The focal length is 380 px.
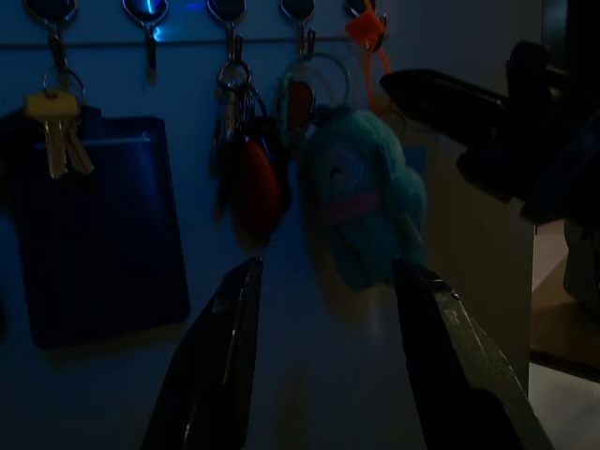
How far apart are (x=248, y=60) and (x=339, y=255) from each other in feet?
0.398

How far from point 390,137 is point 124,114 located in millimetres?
136

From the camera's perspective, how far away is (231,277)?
9.8cm

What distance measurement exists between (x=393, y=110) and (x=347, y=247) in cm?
10.4

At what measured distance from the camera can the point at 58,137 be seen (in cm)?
15.7

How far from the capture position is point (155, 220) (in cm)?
18.2

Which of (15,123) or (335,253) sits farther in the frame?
(335,253)

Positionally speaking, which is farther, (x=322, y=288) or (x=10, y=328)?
(x=322, y=288)

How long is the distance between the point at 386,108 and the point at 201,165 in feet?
0.417

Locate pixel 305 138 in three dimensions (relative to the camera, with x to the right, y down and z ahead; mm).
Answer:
(3, -49, 211)

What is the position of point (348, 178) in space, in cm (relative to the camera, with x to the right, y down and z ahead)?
(2.5, -2.5, 19.7)

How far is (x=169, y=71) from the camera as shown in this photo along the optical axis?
19.4 centimetres

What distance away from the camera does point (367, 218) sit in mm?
195

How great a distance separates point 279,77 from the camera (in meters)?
0.219

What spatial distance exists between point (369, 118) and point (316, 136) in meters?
0.030

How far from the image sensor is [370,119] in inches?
7.68

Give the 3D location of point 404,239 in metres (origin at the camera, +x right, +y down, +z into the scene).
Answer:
(0.053, 0.007, 0.192)

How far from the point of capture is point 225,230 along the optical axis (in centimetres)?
21.4

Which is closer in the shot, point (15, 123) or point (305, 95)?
point (15, 123)

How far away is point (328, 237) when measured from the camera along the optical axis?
0.704 feet

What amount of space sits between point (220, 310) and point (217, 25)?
0.573 ft
